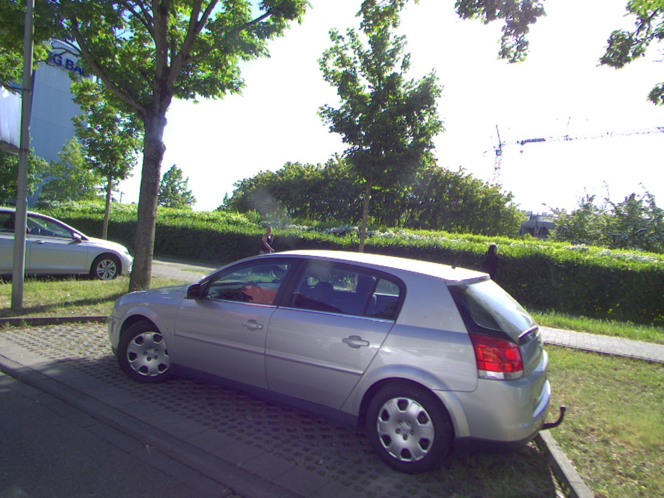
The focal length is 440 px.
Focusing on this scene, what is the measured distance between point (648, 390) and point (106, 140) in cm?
1765

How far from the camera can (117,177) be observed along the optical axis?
16.2 metres

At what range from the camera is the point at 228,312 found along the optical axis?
3.97 m

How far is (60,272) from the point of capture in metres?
9.82

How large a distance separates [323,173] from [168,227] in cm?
1393

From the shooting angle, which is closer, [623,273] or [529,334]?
[529,334]

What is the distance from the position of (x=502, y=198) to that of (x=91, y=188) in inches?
1242

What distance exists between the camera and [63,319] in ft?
21.6

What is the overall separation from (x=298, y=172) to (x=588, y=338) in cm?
2751

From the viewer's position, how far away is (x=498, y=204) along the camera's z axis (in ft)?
103

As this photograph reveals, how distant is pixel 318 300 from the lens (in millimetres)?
3809

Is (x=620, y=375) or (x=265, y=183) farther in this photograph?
(x=265, y=183)

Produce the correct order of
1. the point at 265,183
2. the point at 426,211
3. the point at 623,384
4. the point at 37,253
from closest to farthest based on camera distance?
the point at 623,384
the point at 37,253
the point at 426,211
the point at 265,183

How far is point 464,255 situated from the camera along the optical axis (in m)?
13.8

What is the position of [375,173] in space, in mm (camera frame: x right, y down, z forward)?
(1073, -1748, 10728)

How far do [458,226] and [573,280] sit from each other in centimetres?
2118

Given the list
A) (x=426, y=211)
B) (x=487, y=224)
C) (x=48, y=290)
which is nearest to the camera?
(x=48, y=290)

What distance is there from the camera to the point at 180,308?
4.25 m

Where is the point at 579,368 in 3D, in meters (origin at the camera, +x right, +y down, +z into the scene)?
(3.41, 1.58, 5.77)

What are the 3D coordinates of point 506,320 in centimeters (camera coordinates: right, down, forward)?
(128, 51, 314)

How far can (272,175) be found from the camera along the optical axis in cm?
3359

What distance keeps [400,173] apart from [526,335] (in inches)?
329

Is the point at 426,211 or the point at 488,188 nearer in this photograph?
the point at 488,188
